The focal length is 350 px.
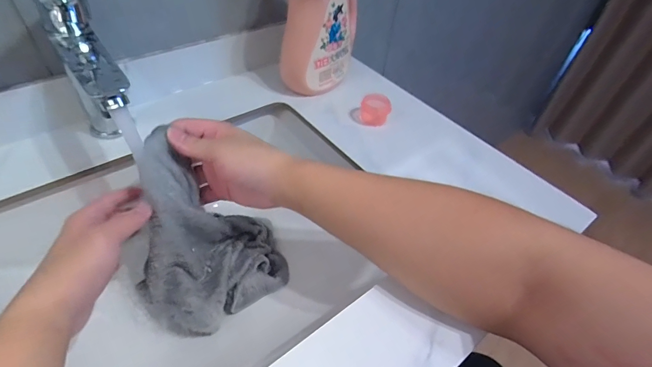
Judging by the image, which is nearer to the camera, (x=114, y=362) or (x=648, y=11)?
(x=114, y=362)

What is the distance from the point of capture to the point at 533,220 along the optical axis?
27.9 centimetres

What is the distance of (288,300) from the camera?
0.419 meters

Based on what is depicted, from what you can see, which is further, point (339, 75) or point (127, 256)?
point (339, 75)

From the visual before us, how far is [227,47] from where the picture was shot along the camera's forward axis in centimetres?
51.9

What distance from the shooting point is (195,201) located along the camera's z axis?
372mm

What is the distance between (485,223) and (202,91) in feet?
1.433

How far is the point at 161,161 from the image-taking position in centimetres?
34.3

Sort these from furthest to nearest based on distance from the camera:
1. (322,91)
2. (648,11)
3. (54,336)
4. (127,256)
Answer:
(648,11) → (322,91) → (127,256) → (54,336)

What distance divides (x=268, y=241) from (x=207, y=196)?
114mm

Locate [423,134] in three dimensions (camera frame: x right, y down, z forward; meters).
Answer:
(0.135, -0.067, 0.488)

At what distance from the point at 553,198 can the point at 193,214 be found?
1.400ft

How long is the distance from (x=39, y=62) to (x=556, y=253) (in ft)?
1.789

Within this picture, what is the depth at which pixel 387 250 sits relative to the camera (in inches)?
12.23

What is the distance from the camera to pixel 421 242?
0.290m

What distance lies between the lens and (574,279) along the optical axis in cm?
23.8

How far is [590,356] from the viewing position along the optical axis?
21.7 centimetres

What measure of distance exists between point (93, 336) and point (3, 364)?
18.9 cm

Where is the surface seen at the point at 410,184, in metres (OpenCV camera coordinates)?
(0.076, 0.001, 0.320)

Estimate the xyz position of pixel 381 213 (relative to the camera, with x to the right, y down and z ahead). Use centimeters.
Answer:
(4.8, 2.6, 30.9)

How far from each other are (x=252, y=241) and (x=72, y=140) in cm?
25.2

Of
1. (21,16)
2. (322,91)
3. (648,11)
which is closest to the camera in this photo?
(21,16)

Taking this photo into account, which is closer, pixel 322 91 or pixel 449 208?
pixel 449 208
